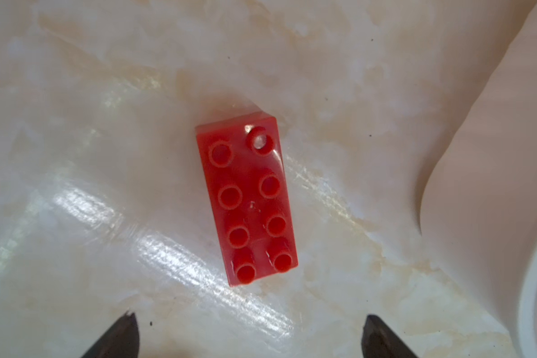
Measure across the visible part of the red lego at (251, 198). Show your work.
True size ≈ 3.0 cm
Edges: (212, 207), (286, 190)
Size in the image = √((286 - 212)² + (207 - 190)²) = 76 px
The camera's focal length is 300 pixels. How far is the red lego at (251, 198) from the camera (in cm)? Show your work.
Depth = focal length × true size / size in the image = 300 × 3.0 / 76 = 11.8 cm
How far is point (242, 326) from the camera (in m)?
0.158
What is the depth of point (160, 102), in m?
0.126
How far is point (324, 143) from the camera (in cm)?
14.4
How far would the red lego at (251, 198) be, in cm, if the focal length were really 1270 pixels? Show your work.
Depth = focal length × true size / size in the image = 1270 × 3.0 / 76 = 50.1 cm
